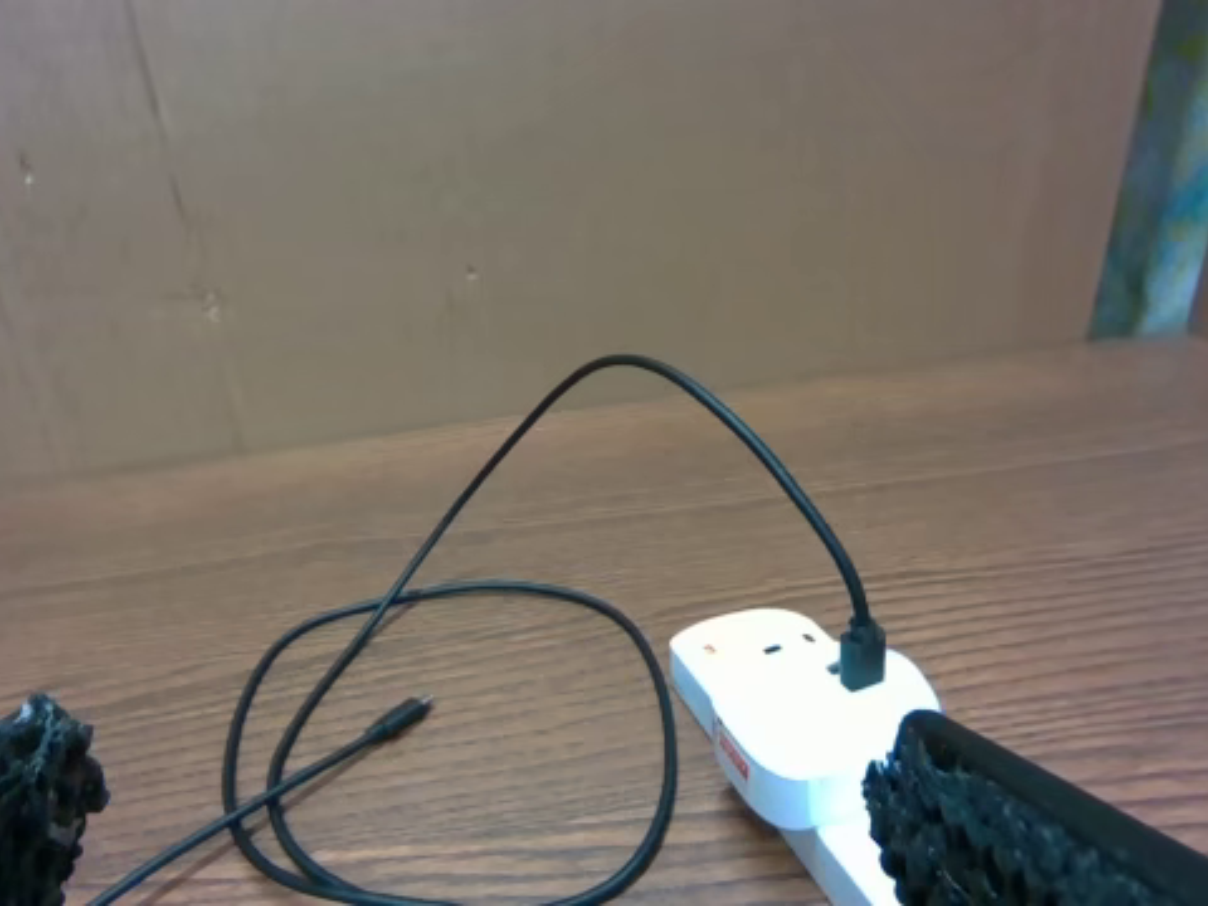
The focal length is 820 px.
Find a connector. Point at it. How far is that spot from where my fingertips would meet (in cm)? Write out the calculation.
Where the fingertips would meet: at (494, 749), depth ≈ 9.5 cm
Connector: at (864, 637), depth ≈ 25.6 cm
Forward = object depth - fingertip depth = 25.6 - 9.5 = 16.1 cm
Right of the fingertips ≈ 11.6 cm
Down from the fingertips ≈ 2.5 cm
Distance = √(forward² + right² + down²) = √(16.1² + 11.6² + 2.5²) = 20.0 cm
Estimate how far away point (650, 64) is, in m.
0.54
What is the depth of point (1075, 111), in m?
0.56
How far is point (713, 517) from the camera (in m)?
0.47
